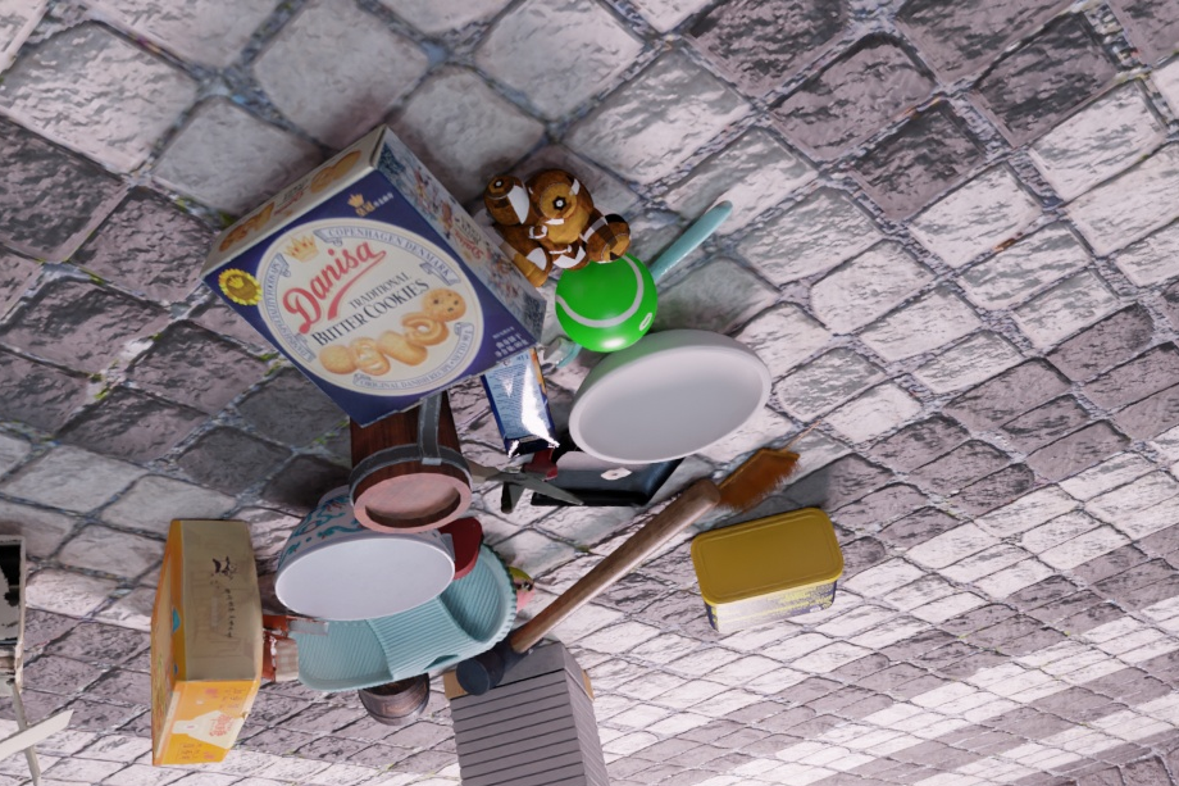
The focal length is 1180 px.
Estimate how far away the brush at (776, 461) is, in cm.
102.9
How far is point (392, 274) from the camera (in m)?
0.653
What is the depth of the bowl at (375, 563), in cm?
96.2
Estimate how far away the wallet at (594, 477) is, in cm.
97.5
